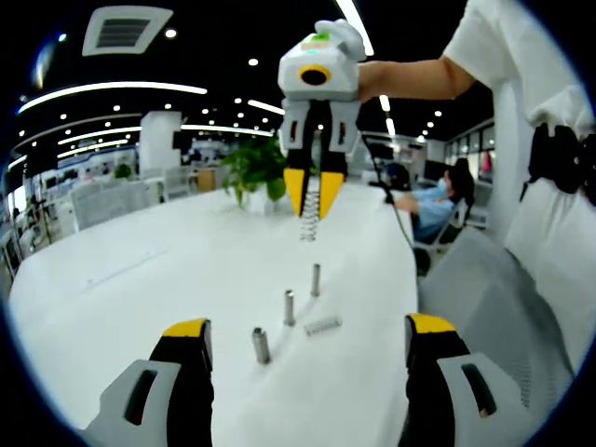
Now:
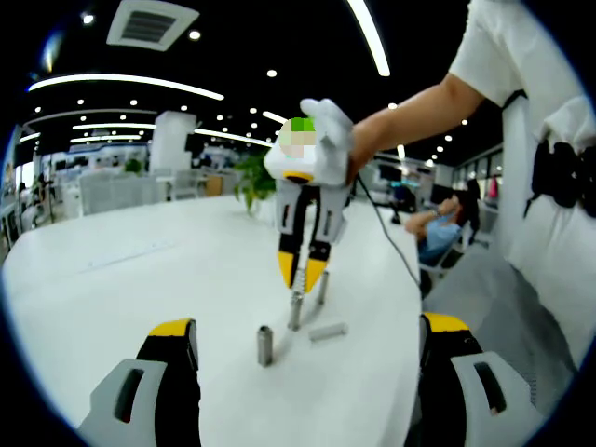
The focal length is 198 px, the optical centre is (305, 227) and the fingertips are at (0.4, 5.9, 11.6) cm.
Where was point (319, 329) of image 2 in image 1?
[315, 322]
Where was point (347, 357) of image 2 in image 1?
[342, 350]
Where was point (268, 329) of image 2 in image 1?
[262, 330]
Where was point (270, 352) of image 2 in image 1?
[267, 351]
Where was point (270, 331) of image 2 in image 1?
[264, 332]
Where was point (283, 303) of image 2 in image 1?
[278, 298]
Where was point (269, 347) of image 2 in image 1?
[265, 347]
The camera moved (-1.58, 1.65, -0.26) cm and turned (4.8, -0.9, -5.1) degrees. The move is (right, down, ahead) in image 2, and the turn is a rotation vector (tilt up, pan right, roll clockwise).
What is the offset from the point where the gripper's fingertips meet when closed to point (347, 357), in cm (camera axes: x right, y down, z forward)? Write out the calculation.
Same point in image 1: (342, 350)
Lens distortion: too large to triangulate
Depth ≈ 20.7 cm
Right of the camera ≈ 5.3 cm
Down from the camera ≈ 16.4 cm
From the fingertips = (right, down, depth) − fingertips = (5.3, 16.4, 20.7) − (0.4, 5.9, 11.6) = (4.9, 10.5, 9.1) cm
Between the fingers? no
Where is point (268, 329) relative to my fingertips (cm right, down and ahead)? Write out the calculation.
Same point in image 1: (262, 330)
Lens distortion: too large to triangulate
Depth ≈ 17.5 cm
Right of the camera ≈ -3.6 cm
Down from the camera ≈ 10.0 cm
From the fingertips = (right, down, depth) − fingertips = (-3.6, 10.0, 17.5) − (0.4, 5.9, 11.6) = (-4.0, 4.1, 5.9) cm
Between the fingers? no
